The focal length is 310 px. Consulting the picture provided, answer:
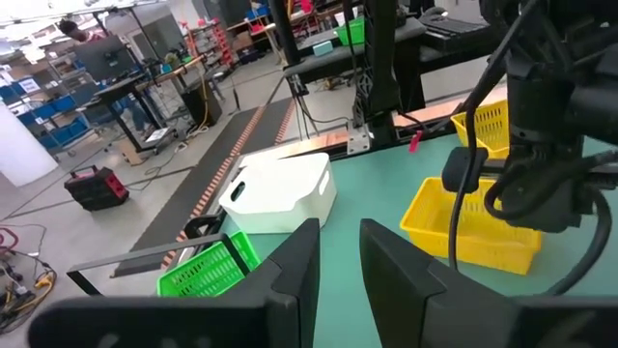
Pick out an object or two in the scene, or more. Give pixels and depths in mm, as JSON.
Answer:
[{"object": "overturned white basket", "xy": [281, 191], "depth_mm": 643}]

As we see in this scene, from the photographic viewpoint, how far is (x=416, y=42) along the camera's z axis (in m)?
0.918

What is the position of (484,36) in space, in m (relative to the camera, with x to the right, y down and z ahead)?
(0.463, -0.377, 0.831)

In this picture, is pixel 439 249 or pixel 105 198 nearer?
pixel 439 249

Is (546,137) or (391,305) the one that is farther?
(546,137)

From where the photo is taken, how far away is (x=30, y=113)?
4060mm

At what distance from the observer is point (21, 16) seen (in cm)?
374.5

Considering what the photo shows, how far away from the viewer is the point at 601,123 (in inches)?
8.23

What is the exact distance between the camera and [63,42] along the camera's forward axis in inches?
156.04

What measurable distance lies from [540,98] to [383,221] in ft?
0.956

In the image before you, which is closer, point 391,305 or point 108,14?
point 391,305

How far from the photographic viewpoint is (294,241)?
0.085 m

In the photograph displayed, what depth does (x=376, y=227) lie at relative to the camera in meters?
0.095

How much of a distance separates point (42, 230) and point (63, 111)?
78.38 inches

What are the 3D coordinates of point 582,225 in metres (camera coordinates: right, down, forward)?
(0.328, 0.059, 0.375)

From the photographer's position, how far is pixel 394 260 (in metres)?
0.073

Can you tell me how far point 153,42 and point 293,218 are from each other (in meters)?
4.333

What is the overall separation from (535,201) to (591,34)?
5.01 inches
